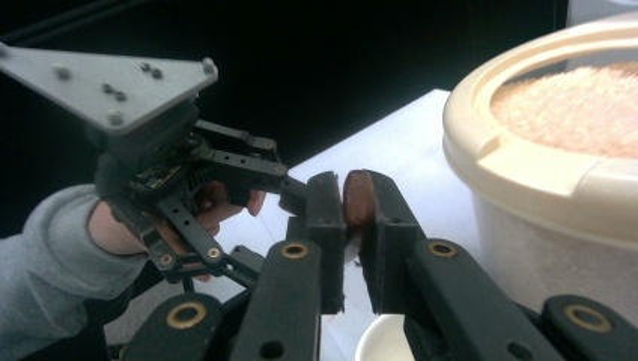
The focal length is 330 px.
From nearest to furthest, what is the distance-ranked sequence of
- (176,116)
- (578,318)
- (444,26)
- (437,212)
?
(578,318) → (176,116) → (437,212) → (444,26)

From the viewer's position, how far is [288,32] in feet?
3.759

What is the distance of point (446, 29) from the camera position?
1.346 meters

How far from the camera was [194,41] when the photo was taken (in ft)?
3.432

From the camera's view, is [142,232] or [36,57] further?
[142,232]

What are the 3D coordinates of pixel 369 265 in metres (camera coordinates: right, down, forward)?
(0.014, 0.022, 0.086)

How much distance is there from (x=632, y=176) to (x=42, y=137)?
4.166 ft

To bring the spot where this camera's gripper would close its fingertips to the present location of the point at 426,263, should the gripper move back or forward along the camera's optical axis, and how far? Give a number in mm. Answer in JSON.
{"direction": "back", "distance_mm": 46}

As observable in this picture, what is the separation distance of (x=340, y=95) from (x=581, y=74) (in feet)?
3.748

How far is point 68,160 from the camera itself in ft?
3.346

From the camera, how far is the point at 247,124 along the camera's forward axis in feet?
4.009

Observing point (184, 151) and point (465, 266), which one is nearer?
point (465, 266)

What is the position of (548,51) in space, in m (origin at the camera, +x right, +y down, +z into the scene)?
(0.161, -0.090, 0.226)

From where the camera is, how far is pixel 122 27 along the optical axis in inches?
37.52

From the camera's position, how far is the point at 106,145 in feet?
0.577

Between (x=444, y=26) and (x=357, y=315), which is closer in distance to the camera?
(x=357, y=315)

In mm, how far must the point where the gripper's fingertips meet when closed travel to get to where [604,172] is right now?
92

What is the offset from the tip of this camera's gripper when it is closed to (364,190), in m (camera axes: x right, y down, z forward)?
(0.005, -0.006, -0.018)

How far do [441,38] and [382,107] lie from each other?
37.4 centimetres

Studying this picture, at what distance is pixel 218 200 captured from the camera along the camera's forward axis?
229 mm

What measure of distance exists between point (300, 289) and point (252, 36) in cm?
118.5

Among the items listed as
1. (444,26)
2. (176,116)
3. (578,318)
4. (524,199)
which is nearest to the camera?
(578,318)

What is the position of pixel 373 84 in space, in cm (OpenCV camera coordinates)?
(23.2, -39.8, 134.9)

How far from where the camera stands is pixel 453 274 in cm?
6.3

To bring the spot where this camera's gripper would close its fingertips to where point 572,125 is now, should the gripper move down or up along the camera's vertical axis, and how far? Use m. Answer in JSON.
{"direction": "up", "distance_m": 0.035}

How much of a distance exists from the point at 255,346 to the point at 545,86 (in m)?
0.235

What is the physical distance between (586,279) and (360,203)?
0.407 feet
